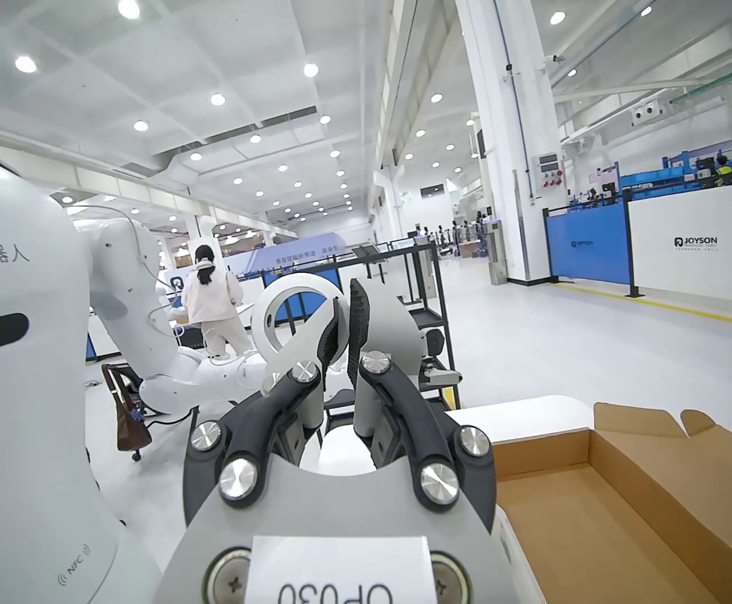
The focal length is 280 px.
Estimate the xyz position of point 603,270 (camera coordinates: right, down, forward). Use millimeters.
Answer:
(2942, -300, 2964)

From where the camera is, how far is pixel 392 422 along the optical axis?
80 mm

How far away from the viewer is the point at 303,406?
8.4 cm

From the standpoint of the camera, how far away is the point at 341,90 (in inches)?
167.57

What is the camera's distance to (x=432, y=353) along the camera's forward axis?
536 millimetres

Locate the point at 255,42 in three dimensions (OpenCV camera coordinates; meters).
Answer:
(-1.008, -2.844, 2.968)

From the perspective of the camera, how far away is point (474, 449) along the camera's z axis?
6.8 cm

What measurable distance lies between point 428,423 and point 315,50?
4.598 metres

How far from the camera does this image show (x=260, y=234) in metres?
5.511

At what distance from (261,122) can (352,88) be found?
1.569 metres

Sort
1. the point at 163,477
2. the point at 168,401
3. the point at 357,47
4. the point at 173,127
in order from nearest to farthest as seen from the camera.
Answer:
the point at 168,401 < the point at 163,477 < the point at 357,47 < the point at 173,127

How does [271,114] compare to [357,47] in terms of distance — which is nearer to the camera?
[357,47]

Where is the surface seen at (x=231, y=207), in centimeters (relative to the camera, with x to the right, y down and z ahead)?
(-244.7, -185.9, 586.8)

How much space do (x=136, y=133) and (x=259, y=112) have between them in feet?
5.689

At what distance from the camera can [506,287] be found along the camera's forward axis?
13.418 feet

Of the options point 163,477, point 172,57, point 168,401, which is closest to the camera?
point 168,401

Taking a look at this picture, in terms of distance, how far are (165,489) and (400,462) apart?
7.186 ft

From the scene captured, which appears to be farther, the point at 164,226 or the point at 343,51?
the point at 164,226

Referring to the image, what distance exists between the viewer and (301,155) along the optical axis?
219.58 inches

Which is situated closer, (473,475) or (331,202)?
(473,475)

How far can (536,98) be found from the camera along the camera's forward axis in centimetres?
286.6

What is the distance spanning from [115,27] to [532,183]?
4.584 meters

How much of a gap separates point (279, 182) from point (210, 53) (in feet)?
9.148
